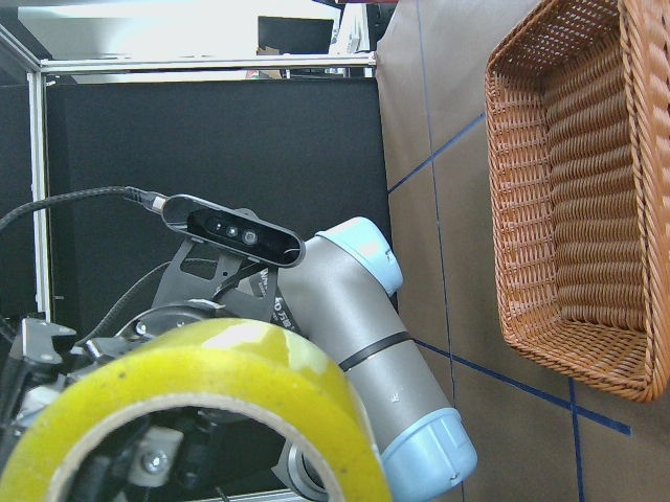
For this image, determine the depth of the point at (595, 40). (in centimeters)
45.7 centimeters.
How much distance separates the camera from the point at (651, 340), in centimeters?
34.8 centimeters.
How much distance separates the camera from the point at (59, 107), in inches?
52.4 inches.
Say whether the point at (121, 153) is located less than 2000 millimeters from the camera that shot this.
Yes.
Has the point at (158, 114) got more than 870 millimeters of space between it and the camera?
Yes.
